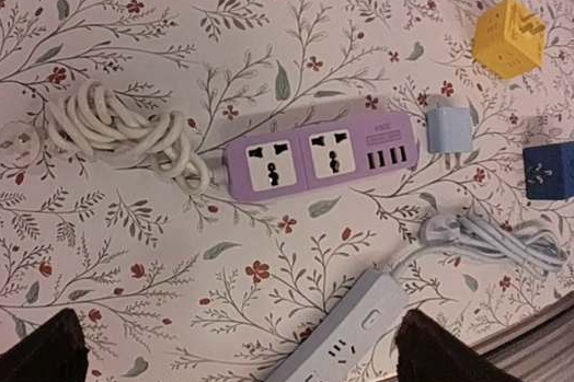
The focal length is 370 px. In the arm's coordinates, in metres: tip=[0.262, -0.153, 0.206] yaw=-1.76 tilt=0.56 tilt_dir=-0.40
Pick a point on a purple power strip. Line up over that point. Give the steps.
Purple power strip: pixel (291, 161)
Where the gripper would land: (207, 237)
Gap right in the picture ≈ 0.062 m
Gap up in the picture ≈ 0.060 m
Picture right, in the arm's axes = (cos(yaw), sin(yaw)) = (cos(-1.76), sin(-1.76)) = (-0.188, -0.982)
Picture up, in the arm's axes = (-sin(yaw), cos(yaw)) = (0.982, -0.188)
Move = gap right * picture right + gap up * picture up = 0.062 * (-0.188, -0.982) + 0.060 * (0.982, -0.188) = (0.047, -0.072) m
New position = tip + move = (0.262, -0.153) + (0.047, -0.072) = (0.309, -0.225) m
Length of the move = sqrt(0.047^2 + (-0.072)^2) = 0.086 m
Lined up to begin with (within 0.02 m)? 0.086 >= 0.02, so no
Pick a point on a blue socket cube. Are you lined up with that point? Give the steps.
Blue socket cube: pixel (557, 176)
Where the gripper would land: (207, 237)
Gap right in the picture ≈ 0.355 m
Gap up in the picture ≈ 0.041 m
Picture right, in the arm's axes = (cos(yaw), sin(yaw)) = (cos(-1.76), sin(-1.76)) = (-0.188, -0.982)
Picture up, in the arm's axes = (-sin(yaw), cos(yaw)) = (0.982, -0.188)
Move = gap right * picture right + gap up * picture up = 0.355 * (-0.188, -0.982) + 0.041 * (0.982, -0.188) = (-0.026, -0.356) m
New position = tip + move = (0.262, -0.153) + (-0.026, -0.356) = (0.236, -0.509) m
Length of the move = sqrt((-0.026)^2 + (-0.356)^2) = 0.357 m
Lined up (within 0.02 m)? 0.357 >= 0.02, so no
